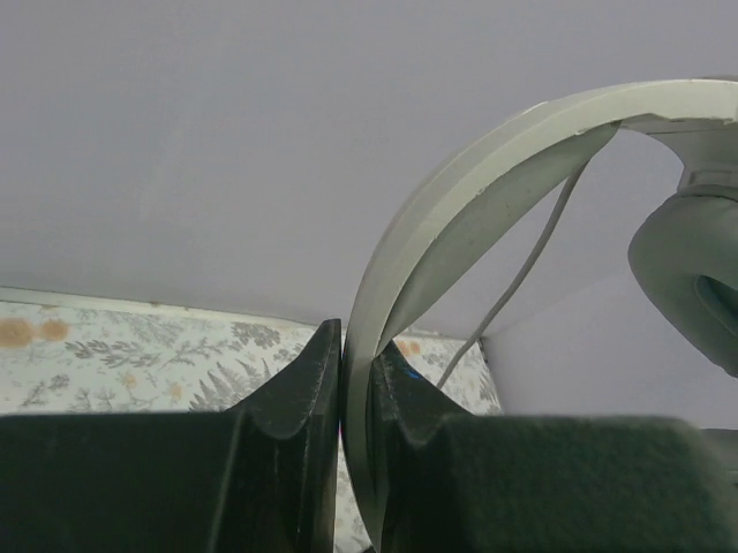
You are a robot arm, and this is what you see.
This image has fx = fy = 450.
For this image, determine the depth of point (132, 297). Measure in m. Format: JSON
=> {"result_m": 0.630}
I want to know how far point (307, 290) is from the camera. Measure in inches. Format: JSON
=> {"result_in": 28.4}
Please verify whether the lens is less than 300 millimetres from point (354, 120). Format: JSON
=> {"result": false}
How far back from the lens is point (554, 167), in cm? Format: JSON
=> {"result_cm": 12.1}
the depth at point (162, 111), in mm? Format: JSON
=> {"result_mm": 398}
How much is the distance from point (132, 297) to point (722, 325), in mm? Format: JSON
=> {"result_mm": 650}
